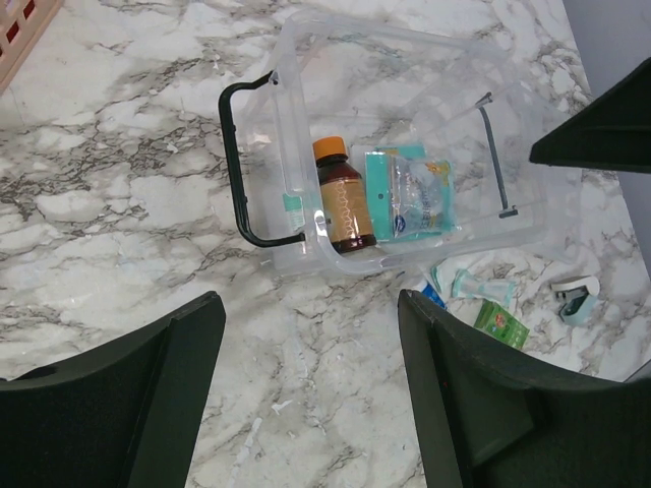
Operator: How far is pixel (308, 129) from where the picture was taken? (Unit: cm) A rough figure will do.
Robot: Maybe 23 cm.
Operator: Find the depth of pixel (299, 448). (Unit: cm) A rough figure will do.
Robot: About 32 cm from the camera.
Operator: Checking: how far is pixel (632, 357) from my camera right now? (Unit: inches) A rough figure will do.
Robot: It's about 22 in away.
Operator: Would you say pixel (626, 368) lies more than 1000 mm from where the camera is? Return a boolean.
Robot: false
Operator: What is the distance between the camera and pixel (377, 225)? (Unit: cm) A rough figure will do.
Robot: About 36 cm.
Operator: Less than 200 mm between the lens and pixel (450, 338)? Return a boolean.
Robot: true
